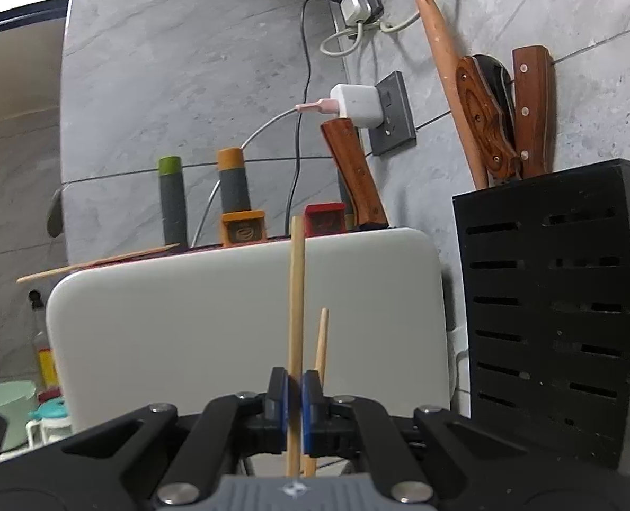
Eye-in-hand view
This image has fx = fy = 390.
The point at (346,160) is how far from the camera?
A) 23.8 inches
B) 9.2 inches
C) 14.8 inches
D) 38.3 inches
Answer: C
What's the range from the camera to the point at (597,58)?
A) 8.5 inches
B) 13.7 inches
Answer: A
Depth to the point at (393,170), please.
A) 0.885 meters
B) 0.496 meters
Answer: B
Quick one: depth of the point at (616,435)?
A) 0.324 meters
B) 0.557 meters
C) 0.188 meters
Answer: C
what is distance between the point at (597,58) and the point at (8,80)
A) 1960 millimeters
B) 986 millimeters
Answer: B
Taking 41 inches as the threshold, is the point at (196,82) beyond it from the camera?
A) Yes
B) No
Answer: B
